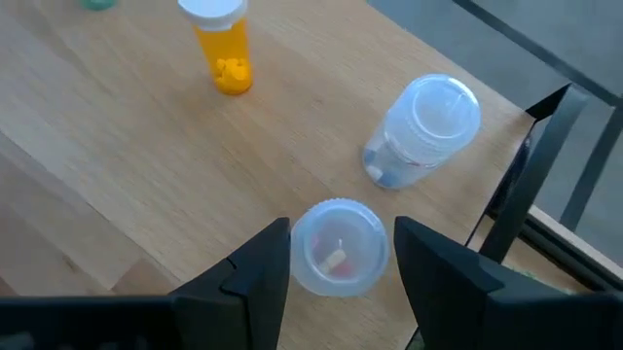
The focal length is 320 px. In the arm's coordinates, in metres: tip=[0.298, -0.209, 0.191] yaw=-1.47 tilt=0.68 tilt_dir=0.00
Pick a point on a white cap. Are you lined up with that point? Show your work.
White cap: at (212, 15)
Spot straight below the gripper: (330, 244)
Offset right in the image ≈ -0.051 m
Offset up in the image ≈ 0.075 m
Image right, in the arm's axes = (cos(yaw), sin(yaw)) = (cos(-1.47), sin(-1.47)) = (0.101, -0.995)
Image up, in the arm's axes = (-sin(yaw), cos(yaw)) = (0.995, 0.101)
Move = offset right · image right + offset up · image up = -0.051 · (0.101, -0.995) + 0.075 · (0.995, 0.101) = (0.069, 0.058) m
Goal = tip + move = (0.298, -0.209) + (0.069, 0.058) = (0.367, -0.151) m
Distance to move = √(0.069² + 0.058²) = 0.090 m
Lined up (within 0.02 m)? 0.090 ≥ 0.02, so no
